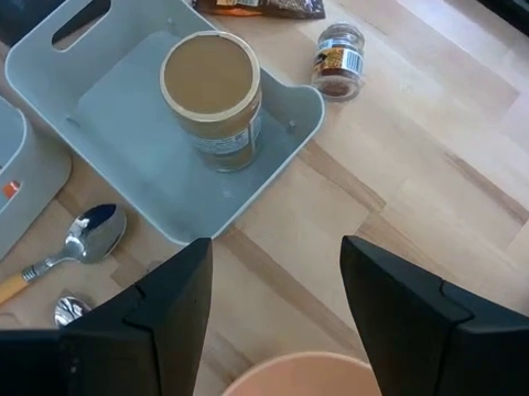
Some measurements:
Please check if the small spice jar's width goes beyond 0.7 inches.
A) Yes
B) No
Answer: A)
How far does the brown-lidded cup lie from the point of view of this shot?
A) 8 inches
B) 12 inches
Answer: A)
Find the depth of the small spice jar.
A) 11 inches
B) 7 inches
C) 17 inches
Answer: A)
